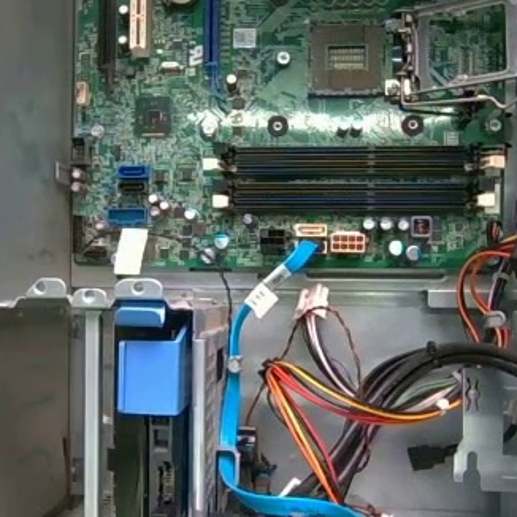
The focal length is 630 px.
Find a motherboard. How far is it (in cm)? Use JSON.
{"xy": [287, 78], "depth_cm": 35.2}
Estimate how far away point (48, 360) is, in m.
0.344
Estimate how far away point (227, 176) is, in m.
0.351
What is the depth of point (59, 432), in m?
0.358
